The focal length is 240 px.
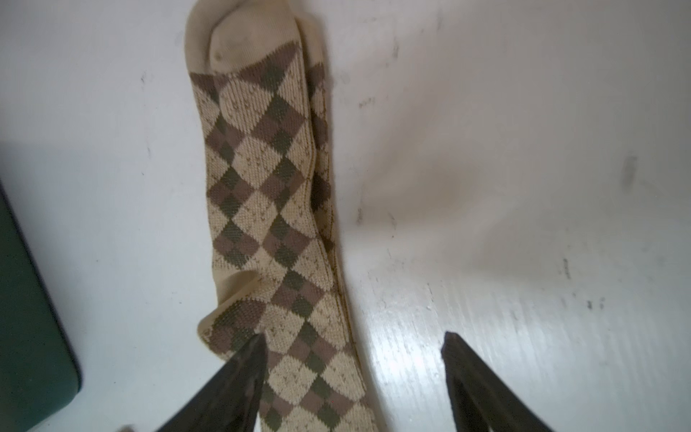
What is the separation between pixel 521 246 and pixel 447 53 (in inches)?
3.67

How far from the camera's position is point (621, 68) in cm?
9.8

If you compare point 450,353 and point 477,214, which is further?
point 477,214

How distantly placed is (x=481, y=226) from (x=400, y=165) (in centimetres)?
4.9

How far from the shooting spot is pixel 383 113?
0.129m

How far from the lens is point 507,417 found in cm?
6.0

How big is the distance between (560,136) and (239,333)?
7.34 inches

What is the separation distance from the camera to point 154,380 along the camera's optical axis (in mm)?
199

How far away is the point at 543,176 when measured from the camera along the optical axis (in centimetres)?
10.9

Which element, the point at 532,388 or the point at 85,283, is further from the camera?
the point at 85,283

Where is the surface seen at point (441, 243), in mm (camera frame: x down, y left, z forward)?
(16, -45, 124)

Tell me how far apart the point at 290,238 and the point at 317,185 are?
1.26 inches

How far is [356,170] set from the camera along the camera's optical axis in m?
0.136

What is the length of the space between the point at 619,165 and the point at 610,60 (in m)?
0.041

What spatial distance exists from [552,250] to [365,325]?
0.100 meters

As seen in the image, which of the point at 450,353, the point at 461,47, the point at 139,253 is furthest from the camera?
the point at 139,253

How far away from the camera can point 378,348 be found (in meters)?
0.140

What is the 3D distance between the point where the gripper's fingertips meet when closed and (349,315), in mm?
50

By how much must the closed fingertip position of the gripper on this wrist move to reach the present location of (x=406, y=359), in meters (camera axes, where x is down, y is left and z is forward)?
(0.028, -0.030, 0.040)

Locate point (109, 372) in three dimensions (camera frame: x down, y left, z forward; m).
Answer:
(0.137, 0.221, 0.218)

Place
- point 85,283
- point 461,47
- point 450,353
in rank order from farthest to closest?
point 85,283
point 461,47
point 450,353

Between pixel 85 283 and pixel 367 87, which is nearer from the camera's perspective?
pixel 367 87

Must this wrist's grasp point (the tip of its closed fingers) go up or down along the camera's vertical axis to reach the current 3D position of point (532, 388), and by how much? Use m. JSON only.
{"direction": "down", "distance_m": 0.030}

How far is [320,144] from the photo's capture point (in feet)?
0.451

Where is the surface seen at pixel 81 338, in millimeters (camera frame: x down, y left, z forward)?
(114, 258, 229)

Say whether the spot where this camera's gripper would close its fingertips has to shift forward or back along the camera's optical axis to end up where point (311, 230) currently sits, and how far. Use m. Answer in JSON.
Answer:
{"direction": "forward", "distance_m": 0.038}

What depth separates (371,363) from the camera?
14.2 centimetres
